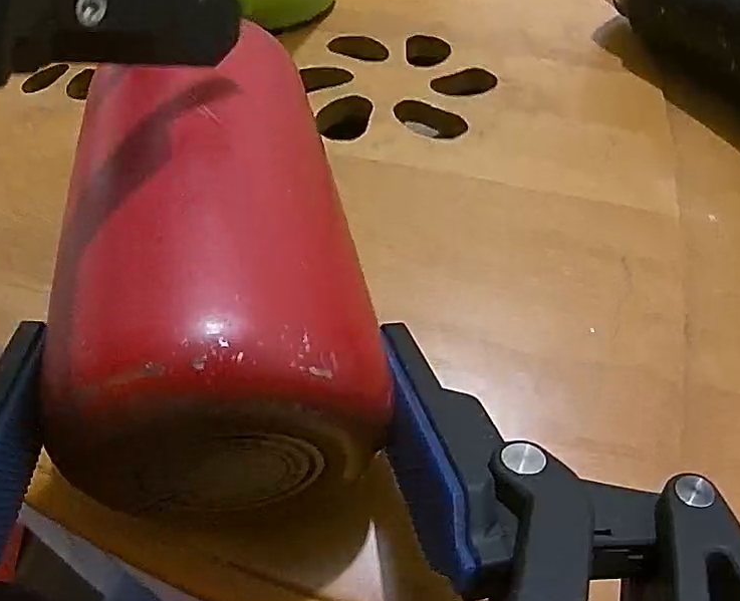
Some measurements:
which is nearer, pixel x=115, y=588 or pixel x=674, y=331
Pixel x=674, y=331.
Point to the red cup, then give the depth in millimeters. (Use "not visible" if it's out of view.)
x=211, y=261, 90 mm
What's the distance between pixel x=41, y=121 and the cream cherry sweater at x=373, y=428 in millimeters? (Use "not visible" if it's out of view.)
not visible
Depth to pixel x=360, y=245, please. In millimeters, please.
Roughly 170 mm.
